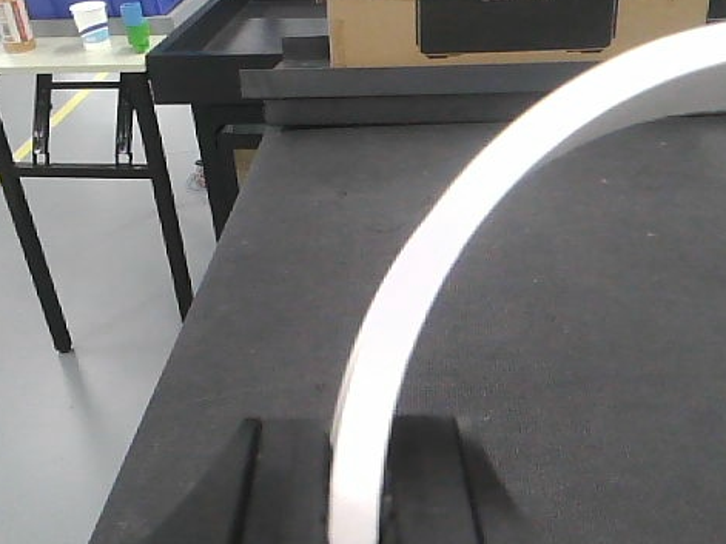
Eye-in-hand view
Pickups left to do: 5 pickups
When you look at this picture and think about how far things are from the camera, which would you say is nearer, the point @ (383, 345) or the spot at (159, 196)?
The point @ (383, 345).

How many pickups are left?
There are 5 pickups left.

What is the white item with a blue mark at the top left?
A cup

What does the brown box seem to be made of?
Cardboard

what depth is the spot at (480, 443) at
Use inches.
20.6in.

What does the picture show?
A curved white strip arches over a dark grey work surface, with a cardboard box at the far end and a small table with cups on the left.

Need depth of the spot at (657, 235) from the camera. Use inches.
29.2in.

